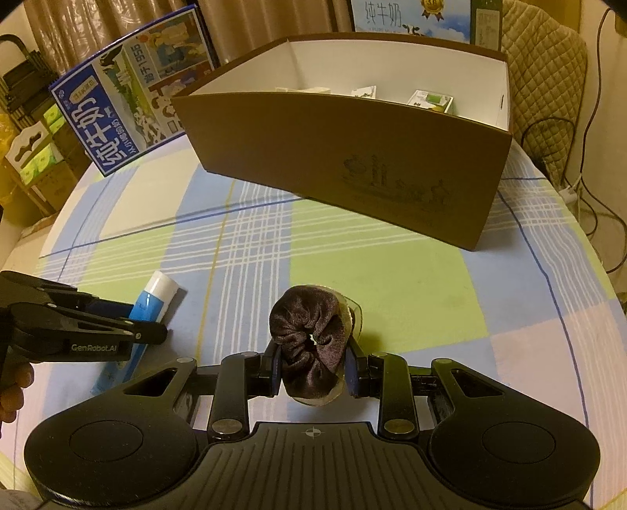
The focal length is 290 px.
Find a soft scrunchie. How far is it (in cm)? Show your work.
Location: (310, 319)
Edge pixels: (298, 401), (316, 286)
Size in pixels = sqrt((316 - 298)**2 + (401 - 286)**2) = 116 px
Physical size ~ 5.1 cm
Distance from the camera = focal length * physical size / size in pixels = 290 * 5.1 / 116 = 12.8 cm
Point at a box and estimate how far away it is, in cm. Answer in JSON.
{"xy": [421, 170], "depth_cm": 19.4}
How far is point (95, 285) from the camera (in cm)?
29.4
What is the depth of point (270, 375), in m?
0.10
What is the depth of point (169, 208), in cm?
34.1
